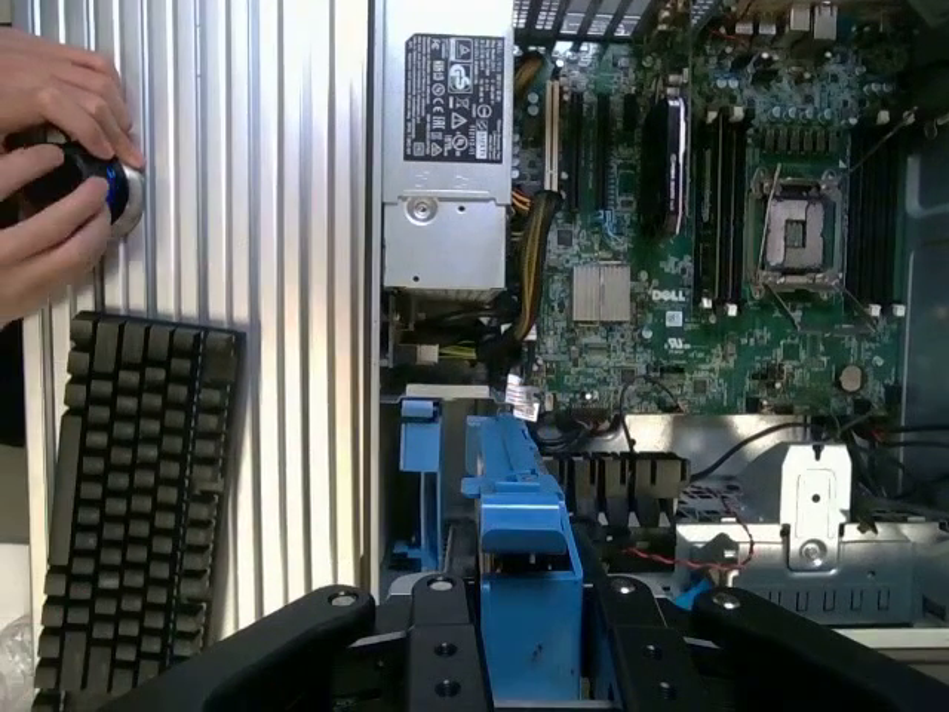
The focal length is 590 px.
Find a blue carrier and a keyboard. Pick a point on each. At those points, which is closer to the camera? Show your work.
Blue carrier: pixel (519, 536), depth: about 11.8 cm
Keyboard: pixel (135, 491), depth: about 43.5 cm
Comparison: 11.8 < 43.5
Closer to the camera: blue carrier
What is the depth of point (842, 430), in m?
0.470
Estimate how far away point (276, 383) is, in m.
0.469
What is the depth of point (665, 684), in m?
0.078
